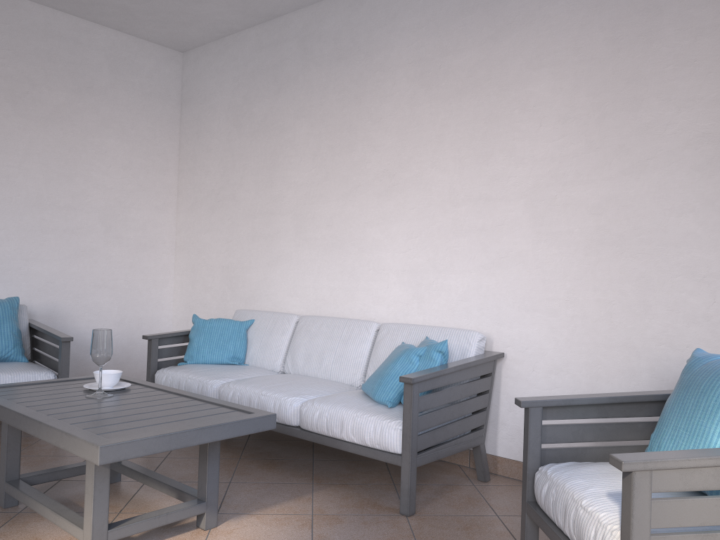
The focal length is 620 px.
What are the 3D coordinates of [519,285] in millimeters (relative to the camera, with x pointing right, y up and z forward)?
(827, -78, 3237)

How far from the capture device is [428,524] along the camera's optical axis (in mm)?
2586

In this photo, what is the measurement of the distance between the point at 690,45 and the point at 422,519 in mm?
2367

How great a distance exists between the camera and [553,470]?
208cm

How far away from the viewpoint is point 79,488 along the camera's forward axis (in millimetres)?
2869

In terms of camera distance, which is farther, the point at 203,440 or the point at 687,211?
the point at 687,211

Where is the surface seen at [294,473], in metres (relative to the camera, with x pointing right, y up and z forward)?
(-0.33, -1.04, 3.19)

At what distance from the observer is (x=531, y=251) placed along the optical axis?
320cm

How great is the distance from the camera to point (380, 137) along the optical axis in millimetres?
3884

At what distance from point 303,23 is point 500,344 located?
2.65 metres

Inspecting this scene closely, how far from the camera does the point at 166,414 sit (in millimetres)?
2361

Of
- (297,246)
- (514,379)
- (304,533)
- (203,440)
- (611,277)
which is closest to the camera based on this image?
(203,440)

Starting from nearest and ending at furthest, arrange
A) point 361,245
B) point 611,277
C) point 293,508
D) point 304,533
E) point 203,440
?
1. point 203,440
2. point 304,533
3. point 293,508
4. point 611,277
5. point 361,245

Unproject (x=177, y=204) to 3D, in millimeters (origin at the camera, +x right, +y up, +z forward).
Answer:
(-1561, 562, 5334)

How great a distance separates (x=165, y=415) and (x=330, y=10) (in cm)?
301

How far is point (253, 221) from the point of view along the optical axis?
466 centimetres

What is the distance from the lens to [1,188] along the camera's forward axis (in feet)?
14.1

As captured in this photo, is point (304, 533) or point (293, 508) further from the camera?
point (293, 508)

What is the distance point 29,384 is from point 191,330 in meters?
1.40

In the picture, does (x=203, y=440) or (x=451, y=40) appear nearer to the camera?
(x=203, y=440)

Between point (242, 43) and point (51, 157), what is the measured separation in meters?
1.65

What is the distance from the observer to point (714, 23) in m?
2.68

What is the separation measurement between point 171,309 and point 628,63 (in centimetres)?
396
